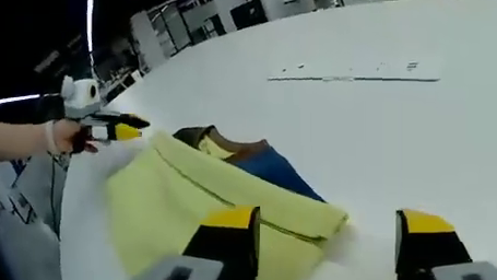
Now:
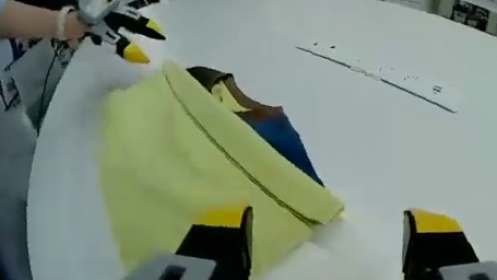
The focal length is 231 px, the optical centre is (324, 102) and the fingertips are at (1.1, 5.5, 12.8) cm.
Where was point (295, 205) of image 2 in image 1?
[294, 227]
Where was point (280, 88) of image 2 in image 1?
[261, 123]
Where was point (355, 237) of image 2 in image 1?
[373, 243]
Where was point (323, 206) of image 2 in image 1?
[323, 220]
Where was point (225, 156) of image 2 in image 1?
[220, 202]
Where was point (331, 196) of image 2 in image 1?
[330, 208]
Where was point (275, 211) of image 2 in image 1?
[280, 239]
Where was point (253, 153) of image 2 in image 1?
[245, 190]
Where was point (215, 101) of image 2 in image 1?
[203, 155]
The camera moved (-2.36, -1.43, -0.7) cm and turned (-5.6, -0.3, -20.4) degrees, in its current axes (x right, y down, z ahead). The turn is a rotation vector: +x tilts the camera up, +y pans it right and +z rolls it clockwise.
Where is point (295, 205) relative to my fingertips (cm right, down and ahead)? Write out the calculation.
Match in image 1: (294, 227)
Lens distortion: too large to triangulate
Depth by eye ≈ 15.9 cm
Right of the camera ≈ -2.1 cm
Down from the camera ≈ 7.6 cm
From the fingertips = (right, down, depth) - fingertips = (-2.1, 7.6, 15.9) - (1.1, 5.5, 12.8) = (-3.2, 2.1, 3.1) cm
Between the fingers? no
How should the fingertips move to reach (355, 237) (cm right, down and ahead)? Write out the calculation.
Match in image 1: (373, 243)
Lens distortion: too large to triangulate
Depth by eye ≈ 14.4 cm
Right of the camera ≈ 2.2 cm
Down from the camera ≈ 9.7 cm
From the fingertips = (right, down, depth) - fingertips = (2.2, 9.7, 14.4) - (1.1, 5.5, 12.8) = (1.1, 4.2, 1.6) cm
Between the fingers? no
